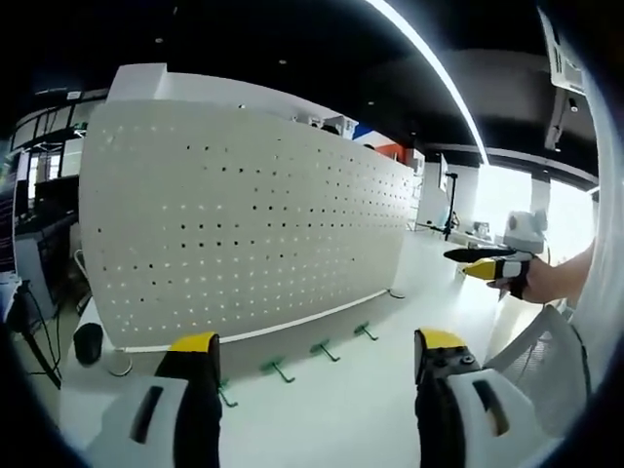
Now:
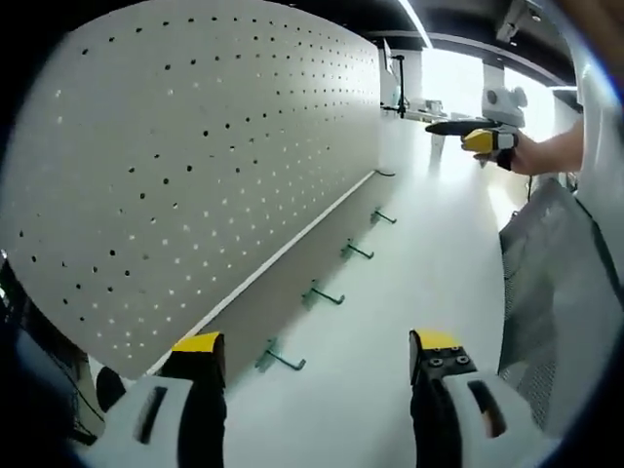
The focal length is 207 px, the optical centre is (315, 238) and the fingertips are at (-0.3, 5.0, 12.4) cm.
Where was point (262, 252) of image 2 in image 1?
[252, 323]
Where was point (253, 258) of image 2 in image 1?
[243, 324]
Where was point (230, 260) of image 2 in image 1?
[225, 316]
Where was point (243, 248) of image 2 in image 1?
[238, 313]
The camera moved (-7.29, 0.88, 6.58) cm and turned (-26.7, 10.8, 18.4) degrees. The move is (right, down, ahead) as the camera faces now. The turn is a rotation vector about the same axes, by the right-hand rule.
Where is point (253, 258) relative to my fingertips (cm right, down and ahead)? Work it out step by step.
Match in image 1: (243, 324)
Lens distortion: too large to triangulate
Depth ≈ 27.3 cm
Right of the camera ≈ -8.4 cm
Down from the camera ≈ 2.8 cm
From the fingertips = (right, down, depth) - fingertips = (-8.4, 2.8, 27.3) - (-0.3, 5.0, 12.4) = (-8.1, -2.2, 14.9) cm
Is that point where the fingertips would close? no
